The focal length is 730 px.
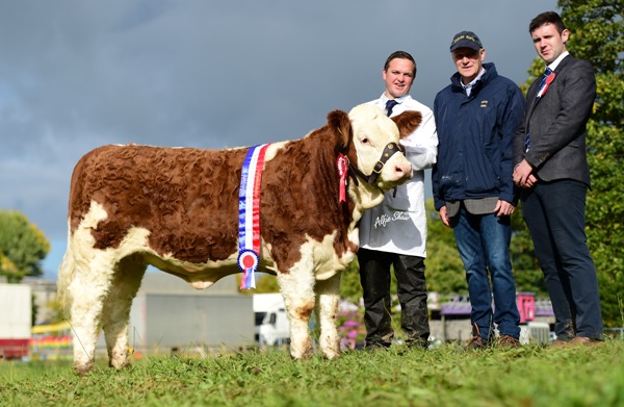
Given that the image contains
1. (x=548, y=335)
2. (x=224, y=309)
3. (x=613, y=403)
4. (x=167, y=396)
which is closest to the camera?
(x=613, y=403)

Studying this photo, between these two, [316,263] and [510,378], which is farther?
[316,263]

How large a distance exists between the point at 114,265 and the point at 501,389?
4.70m

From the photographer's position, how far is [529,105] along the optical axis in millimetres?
6832

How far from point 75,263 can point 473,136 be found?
402 cm

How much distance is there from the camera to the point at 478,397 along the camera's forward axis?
314cm

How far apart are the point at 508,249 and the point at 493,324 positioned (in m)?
0.80

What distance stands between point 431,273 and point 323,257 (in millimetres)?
33735

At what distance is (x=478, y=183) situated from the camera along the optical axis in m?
6.79

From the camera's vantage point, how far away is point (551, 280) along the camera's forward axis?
685cm

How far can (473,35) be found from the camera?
23.1ft

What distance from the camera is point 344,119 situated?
649cm

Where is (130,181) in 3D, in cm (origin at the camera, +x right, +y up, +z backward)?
(-171, 21, -689)

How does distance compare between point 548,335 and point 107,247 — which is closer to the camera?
point 107,247

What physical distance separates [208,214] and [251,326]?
3128cm

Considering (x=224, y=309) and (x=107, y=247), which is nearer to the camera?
(x=107, y=247)

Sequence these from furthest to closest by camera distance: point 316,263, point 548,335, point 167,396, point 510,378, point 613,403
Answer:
1. point 548,335
2. point 316,263
3. point 167,396
4. point 510,378
5. point 613,403

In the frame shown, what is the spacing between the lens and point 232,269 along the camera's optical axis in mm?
6797

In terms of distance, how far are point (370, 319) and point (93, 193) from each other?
2987 mm

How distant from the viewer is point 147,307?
3142 cm

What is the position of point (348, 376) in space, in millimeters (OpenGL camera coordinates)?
(241, -1125, -4777)

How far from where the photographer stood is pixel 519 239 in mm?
41469

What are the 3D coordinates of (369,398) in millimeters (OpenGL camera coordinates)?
(284, -956, -3604)
